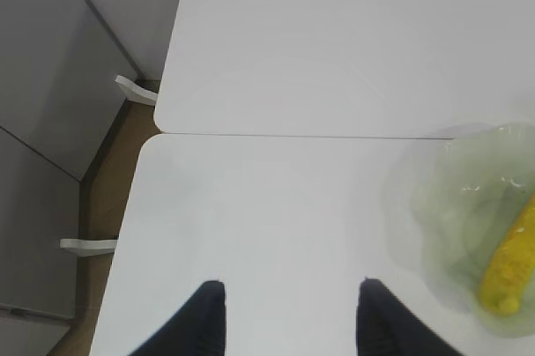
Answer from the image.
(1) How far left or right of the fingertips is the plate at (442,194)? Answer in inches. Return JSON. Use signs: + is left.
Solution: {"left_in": -6.6}
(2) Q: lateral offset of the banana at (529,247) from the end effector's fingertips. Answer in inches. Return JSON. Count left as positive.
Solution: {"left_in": -9.3}
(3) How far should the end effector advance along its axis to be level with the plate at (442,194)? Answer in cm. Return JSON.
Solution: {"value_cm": 34.5}
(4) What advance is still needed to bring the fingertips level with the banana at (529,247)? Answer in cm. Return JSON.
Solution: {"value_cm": 28.3}
